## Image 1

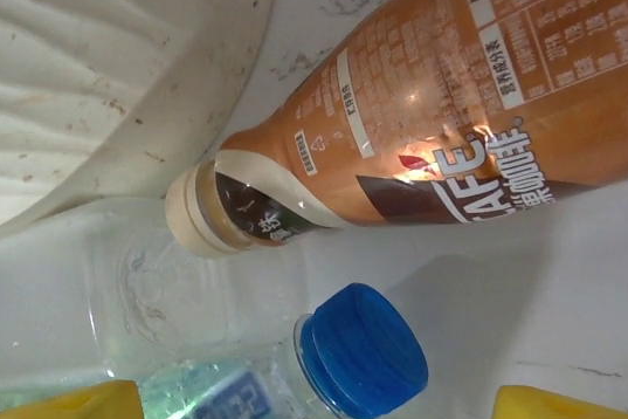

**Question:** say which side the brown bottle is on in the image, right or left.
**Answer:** Right.

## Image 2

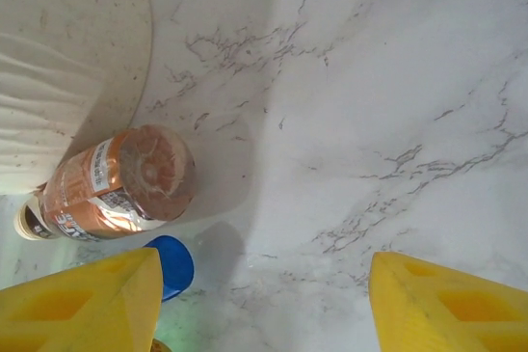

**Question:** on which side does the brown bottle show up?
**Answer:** Left.

